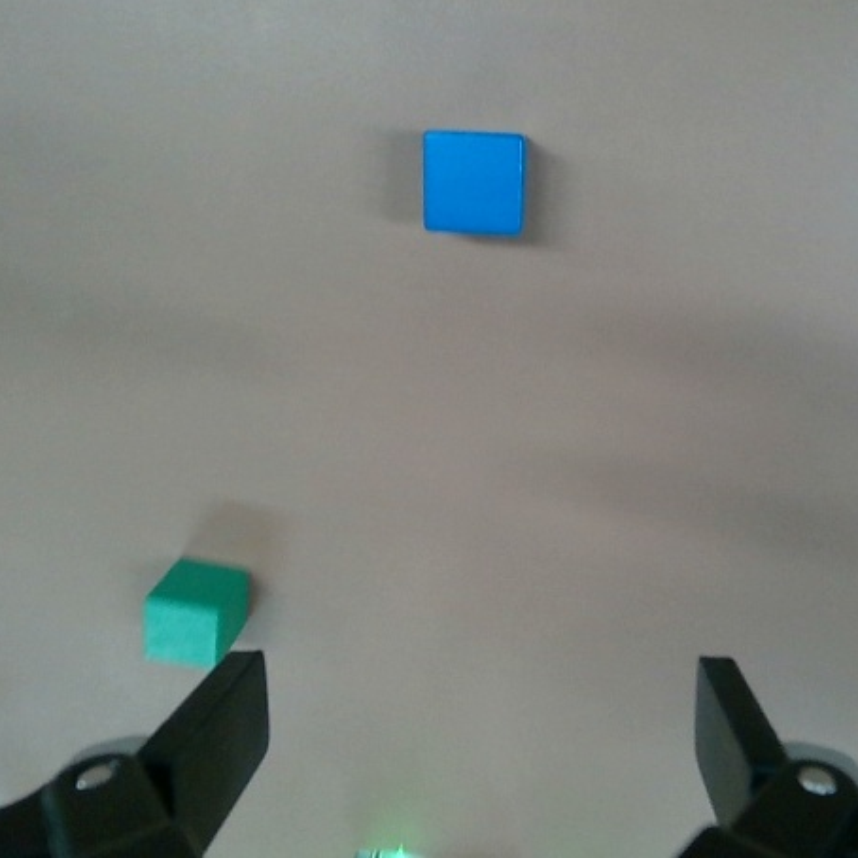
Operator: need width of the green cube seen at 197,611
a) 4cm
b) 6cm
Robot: b)
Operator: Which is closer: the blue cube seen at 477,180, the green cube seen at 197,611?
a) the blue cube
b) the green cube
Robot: a)
